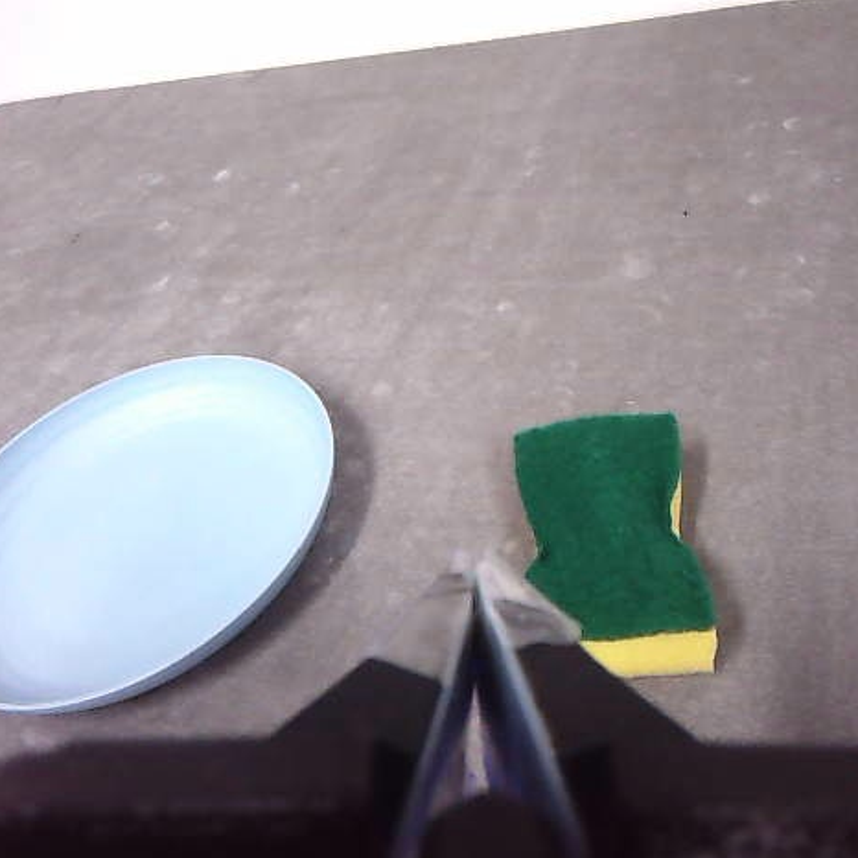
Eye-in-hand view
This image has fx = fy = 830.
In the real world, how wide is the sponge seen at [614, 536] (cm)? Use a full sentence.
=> To fit around the sponge seen at [614, 536], the fingers should spread 5.8 centimeters.
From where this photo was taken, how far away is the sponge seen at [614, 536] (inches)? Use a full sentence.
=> From the lens, the sponge seen at [614, 536] is about 11.9 inches away.
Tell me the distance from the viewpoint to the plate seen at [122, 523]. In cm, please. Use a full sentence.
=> The distance from the camera to the plate seen at [122, 523] is 40.6 centimeters.
